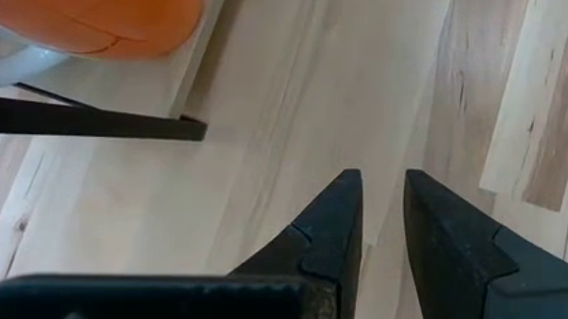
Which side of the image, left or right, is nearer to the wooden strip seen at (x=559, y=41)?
Right.
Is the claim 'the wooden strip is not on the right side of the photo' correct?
No.
